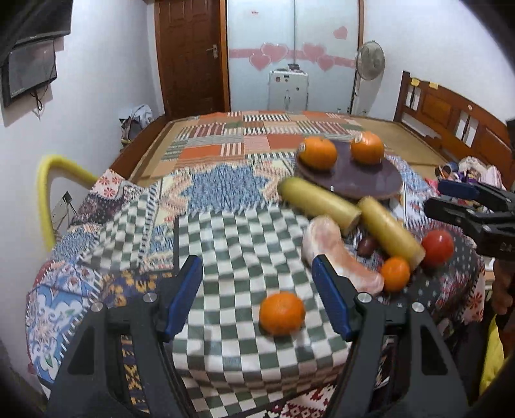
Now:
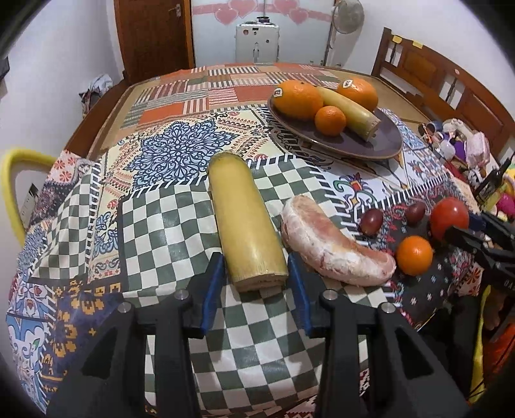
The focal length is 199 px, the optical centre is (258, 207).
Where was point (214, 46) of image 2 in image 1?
[248, 91]
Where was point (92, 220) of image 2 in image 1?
[147, 229]
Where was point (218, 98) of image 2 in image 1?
[252, 144]
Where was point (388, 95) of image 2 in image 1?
[408, 141]
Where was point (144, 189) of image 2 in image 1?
[197, 212]
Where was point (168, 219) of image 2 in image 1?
[217, 234]
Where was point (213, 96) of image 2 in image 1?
[248, 142]
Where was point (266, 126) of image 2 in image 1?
[292, 175]
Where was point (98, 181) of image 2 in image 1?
[154, 200]
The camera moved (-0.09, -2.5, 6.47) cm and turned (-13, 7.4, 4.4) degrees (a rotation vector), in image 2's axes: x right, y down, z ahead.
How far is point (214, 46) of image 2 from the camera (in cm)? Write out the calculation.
Same point in image 1: (248, 91)
Lens distortion: too large to triangulate
Estimated depth ≈ 141.9 cm
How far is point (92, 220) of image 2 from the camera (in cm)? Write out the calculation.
Same point in image 1: (147, 229)
Lens distortion: too large to triangulate
Estimated depth ≈ 16.6 cm
